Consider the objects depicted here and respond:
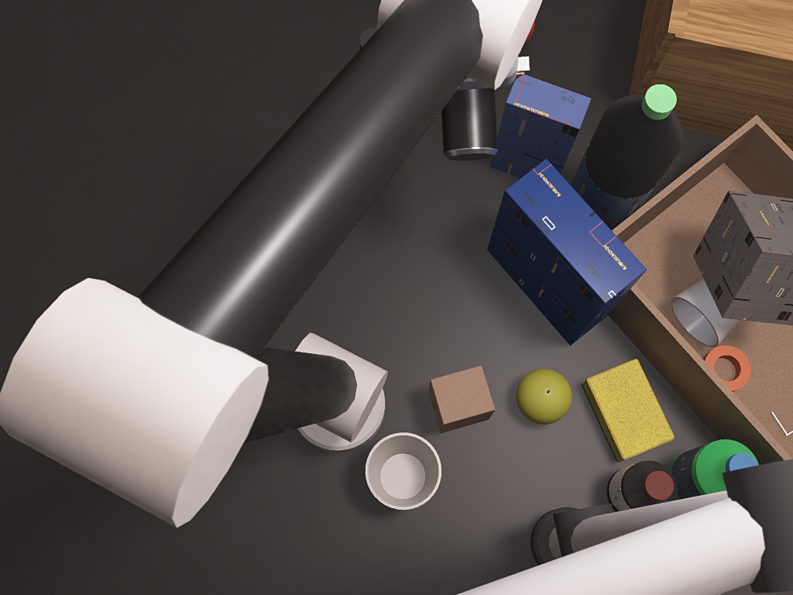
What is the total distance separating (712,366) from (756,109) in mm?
319

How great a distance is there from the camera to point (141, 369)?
1.385ft

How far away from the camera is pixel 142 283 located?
1.209 m

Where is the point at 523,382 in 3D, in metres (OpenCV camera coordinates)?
(0.149, 0.099, 1.132)

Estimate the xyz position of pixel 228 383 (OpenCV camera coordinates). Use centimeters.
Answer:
(-7.4, 3.8, 42.6)

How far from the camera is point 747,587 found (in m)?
1.115

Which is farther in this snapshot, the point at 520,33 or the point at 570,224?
the point at 570,224

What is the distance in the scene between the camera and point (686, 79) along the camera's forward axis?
3.772ft

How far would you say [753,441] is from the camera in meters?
1.073

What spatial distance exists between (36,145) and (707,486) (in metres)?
0.924

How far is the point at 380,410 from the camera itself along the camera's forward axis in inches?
44.58

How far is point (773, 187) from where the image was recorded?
119.1cm

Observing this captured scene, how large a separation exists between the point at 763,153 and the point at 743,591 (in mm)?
516

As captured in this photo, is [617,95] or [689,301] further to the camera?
[617,95]

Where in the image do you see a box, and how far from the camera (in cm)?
[561, 252], 100.3 cm

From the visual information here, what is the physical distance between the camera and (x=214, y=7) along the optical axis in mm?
1309

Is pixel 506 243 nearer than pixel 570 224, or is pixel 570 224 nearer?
pixel 570 224

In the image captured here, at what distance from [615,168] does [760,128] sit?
0.241 metres
